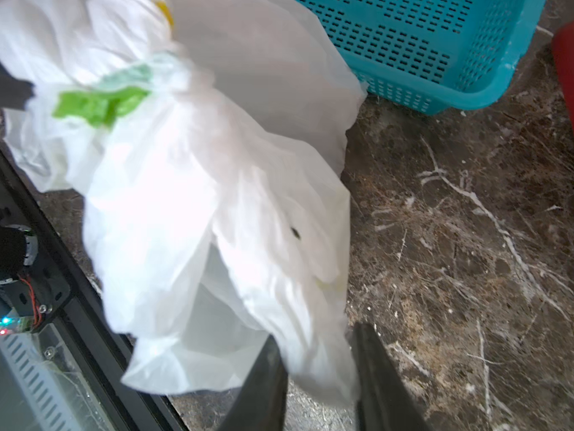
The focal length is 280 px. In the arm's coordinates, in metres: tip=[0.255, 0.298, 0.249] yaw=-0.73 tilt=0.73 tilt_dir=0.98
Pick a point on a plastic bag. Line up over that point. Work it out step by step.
Plastic bag: pixel (217, 226)
Where the gripper would land: (323, 339)
Error right in the picture ≈ -0.022 m
Error up in the picture ≈ 0.031 m
Picture right, in the arm's axes = (cos(yaw), sin(yaw)) = (cos(-0.73), sin(-0.73)) = (0.745, -0.667)
Picture up, in the arm's axes = (-sin(yaw), cos(yaw)) = (0.667, 0.745)
Move = error right · picture right + error up · picture up = -0.022 · (0.745, -0.667) + 0.031 · (0.667, 0.745) = (0.004, 0.038) m
Target = tip + move = (0.255, 0.298) + (0.004, 0.038) = (0.259, 0.336) m
Length of the move = √(0.004² + 0.038²) = 0.038 m
Lined up before moving (within 0.02 m)? 0.038 ≥ 0.02, so no
